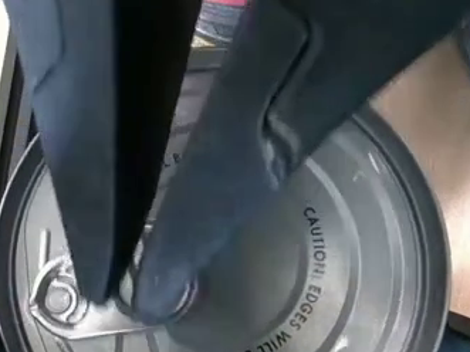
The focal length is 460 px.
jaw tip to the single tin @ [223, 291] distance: 2.6 centimetres
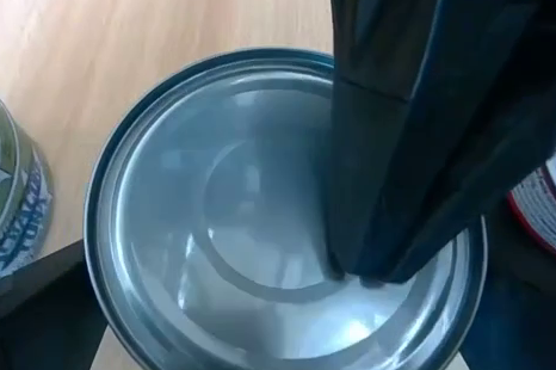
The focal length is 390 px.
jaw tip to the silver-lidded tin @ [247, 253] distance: 2.9 centimetres
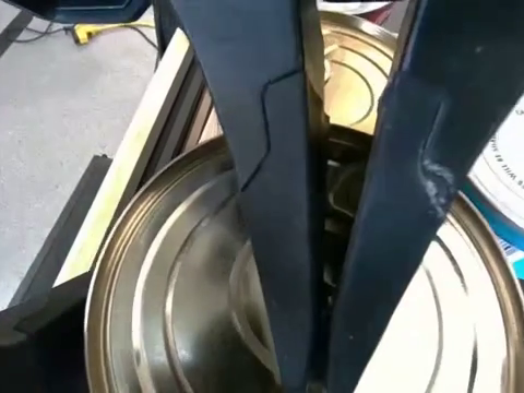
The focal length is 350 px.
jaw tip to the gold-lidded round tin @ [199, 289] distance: 4.2 centimetres
